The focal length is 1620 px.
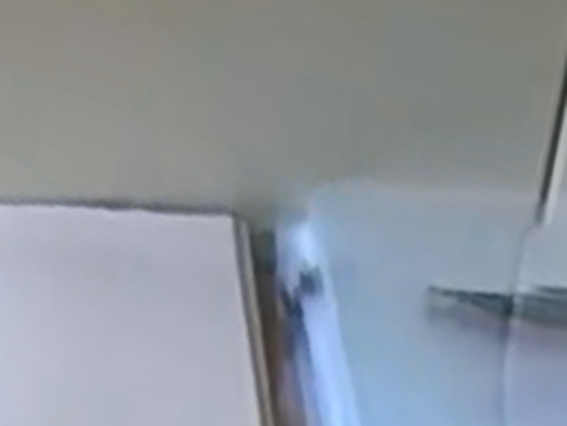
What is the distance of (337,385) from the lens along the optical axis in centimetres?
61.7

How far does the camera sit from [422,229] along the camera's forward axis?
716mm

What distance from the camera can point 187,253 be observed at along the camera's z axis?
68.6 centimetres

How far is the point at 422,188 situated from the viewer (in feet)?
2.493

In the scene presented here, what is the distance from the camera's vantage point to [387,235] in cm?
70.6

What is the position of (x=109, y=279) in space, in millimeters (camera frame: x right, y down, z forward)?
(-72, 27, 671)

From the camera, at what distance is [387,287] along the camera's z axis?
675 millimetres

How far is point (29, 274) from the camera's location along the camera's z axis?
668 millimetres

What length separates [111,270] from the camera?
676mm

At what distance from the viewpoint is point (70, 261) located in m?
0.677
